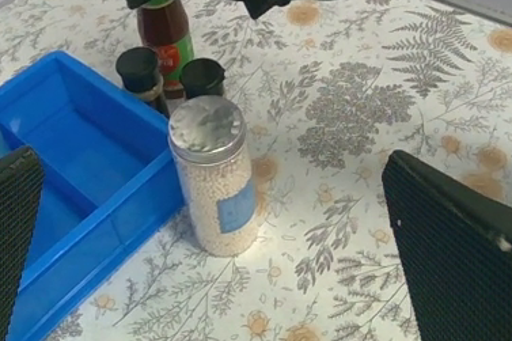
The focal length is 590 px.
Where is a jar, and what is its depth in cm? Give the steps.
Location: (205, 127)
Endpoints: (181, 183), (250, 169)
Apparent size = √((250 − 181)² + (183 − 169)²) = 70 px
Actual size ≈ 5.4 cm
Distance from the camera = focal length × actual size / apparent size = 590 × 5.4 / 70 = 45.5 cm
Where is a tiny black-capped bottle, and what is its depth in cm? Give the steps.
Location: (201, 76)
Endpoints: (181, 79), (224, 76)
Apparent size = √((224 − 181)² + (79 − 76)²) = 43 px
Actual size ≈ 3.9 cm
Distance from the camera = focal length × actual size / apparent size = 590 × 3.9 / 43 = 53.5 cm
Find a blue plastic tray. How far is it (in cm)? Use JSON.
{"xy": [94, 133], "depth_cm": 63.0}
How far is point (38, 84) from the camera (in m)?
0.601
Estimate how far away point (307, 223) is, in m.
0.534
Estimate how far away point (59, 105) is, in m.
0.636
